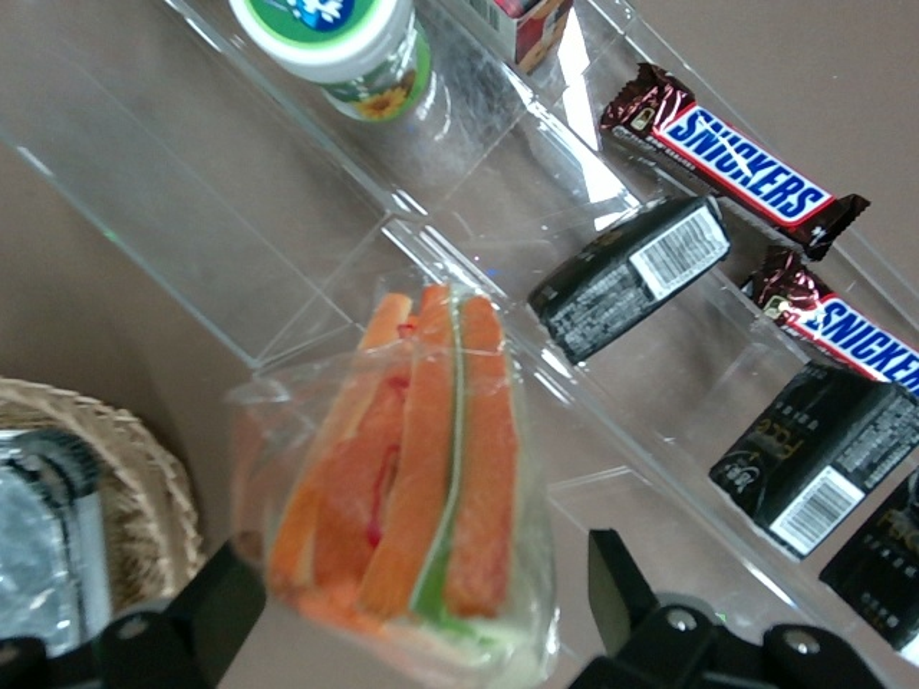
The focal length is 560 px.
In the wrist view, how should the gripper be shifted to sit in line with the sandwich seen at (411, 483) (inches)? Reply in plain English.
Shift it 0.1 in to the left and 1.1 in up.
